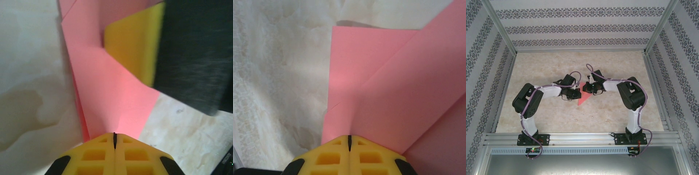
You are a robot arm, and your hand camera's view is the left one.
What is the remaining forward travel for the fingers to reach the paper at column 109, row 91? 0.021m
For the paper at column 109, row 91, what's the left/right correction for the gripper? left: 0.004m
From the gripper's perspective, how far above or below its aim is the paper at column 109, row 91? up: 0.026m
